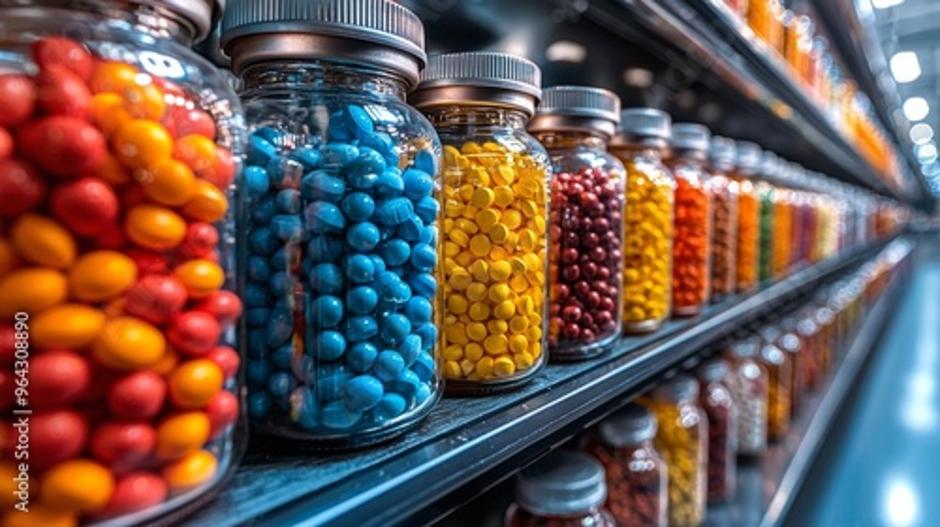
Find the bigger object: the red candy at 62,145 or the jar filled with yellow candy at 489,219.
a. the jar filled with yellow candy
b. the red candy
a. the jar filled with yellow candy
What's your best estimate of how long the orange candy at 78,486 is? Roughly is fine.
2 centimeters
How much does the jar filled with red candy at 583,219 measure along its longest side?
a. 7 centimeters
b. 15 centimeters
b. 15 centimeters
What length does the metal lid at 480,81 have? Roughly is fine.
5 centimeters
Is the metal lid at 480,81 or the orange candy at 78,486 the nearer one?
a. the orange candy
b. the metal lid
a. the orange candy
